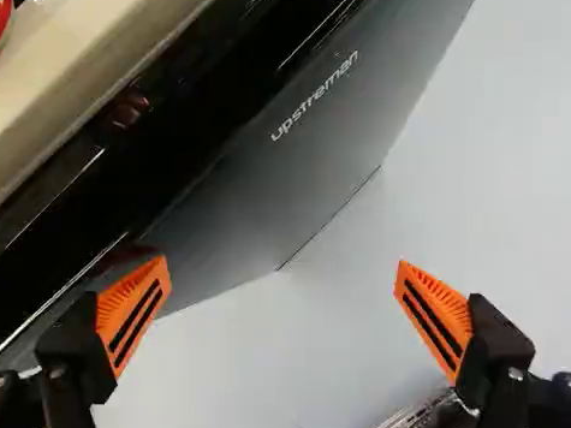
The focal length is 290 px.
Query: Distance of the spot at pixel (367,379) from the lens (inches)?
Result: Estimated at 31.4 inches.
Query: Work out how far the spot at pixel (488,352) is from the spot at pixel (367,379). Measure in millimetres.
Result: roughly 806 millimetres
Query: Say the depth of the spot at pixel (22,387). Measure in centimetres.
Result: Maybe 10.4 centimetres.
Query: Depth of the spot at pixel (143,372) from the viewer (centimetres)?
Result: Around 90.1 centimetres.
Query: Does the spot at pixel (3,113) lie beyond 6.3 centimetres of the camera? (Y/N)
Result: Y.
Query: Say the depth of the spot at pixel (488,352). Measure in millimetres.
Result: Looks like 111 millimetres.
